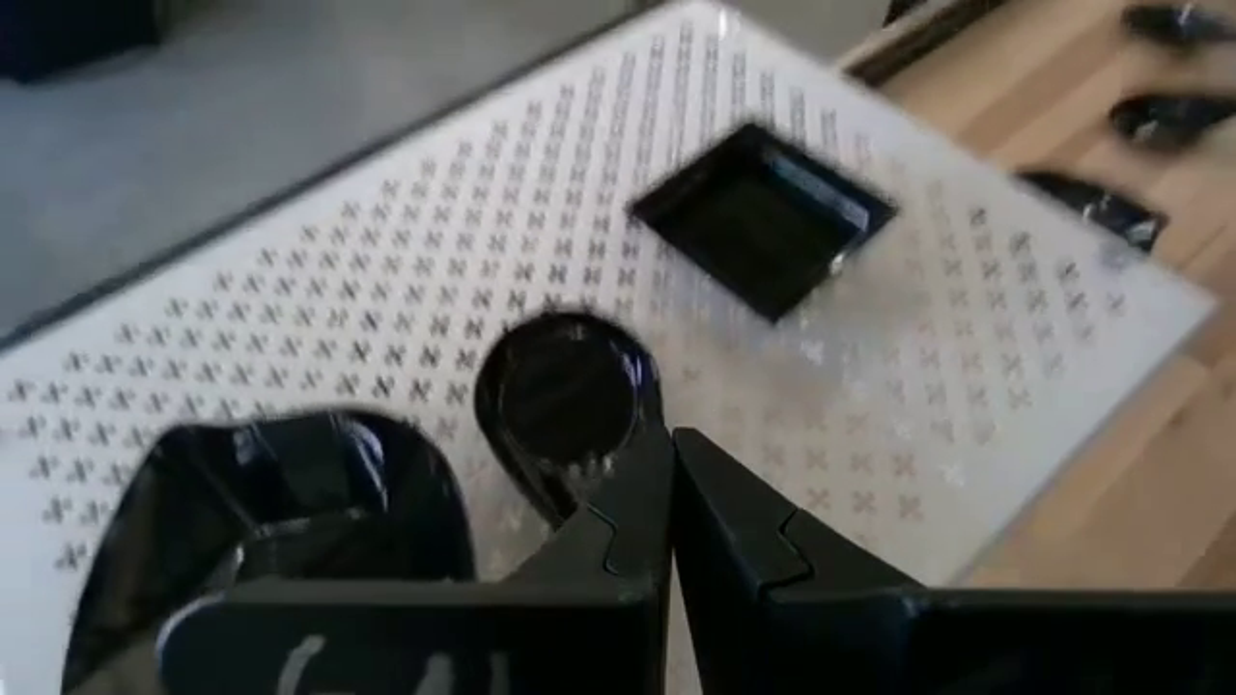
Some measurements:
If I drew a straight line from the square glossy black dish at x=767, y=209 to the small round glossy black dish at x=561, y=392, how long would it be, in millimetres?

Roughly 94 millimetres in a straight line.

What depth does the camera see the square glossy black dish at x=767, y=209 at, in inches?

The square glossy black dish at x=767, y=209 sits about 8.1 inches away.

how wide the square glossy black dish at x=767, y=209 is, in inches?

Around 2.3 inches, I'd say.

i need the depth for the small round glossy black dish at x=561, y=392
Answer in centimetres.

The small round glossy black dish at x=561, y=392 sits about 17.0 centimetres away.

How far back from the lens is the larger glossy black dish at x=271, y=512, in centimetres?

The larger glossy black dish at x=271, y=512 sits about 15.6 centimetres away.

